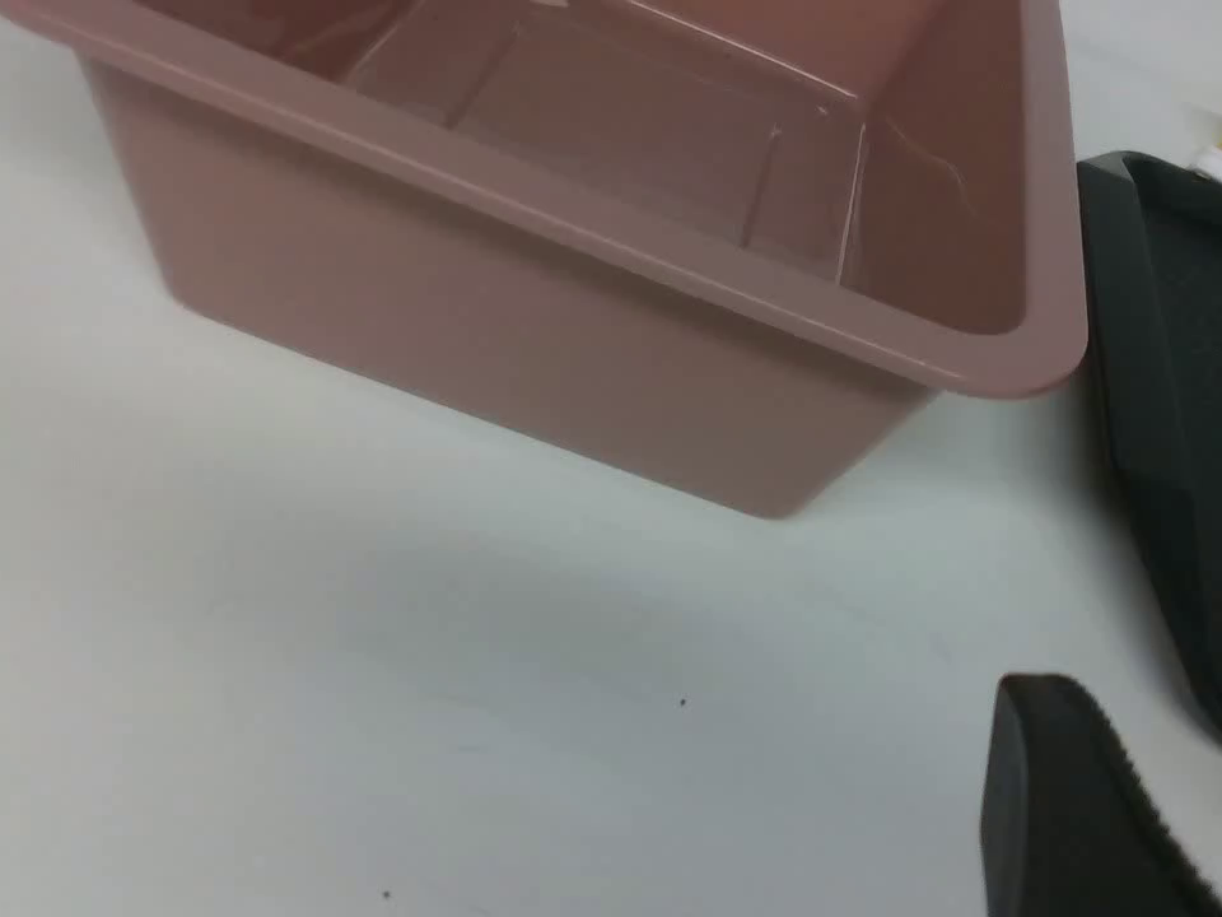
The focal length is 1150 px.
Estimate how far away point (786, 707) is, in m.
0.26
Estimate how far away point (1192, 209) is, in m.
0.49
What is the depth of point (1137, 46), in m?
0.60
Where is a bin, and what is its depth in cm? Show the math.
Location: (519, 317)
Opposite edges: (154, 259), (1080, 259)
Size in pixels = 1080 - 154 = 926 px
Actual size ≈ 20.3 cm
Depth = focal length · actual size / size in pixels = 1150 · 20.3 / 926 = 25.2 cm
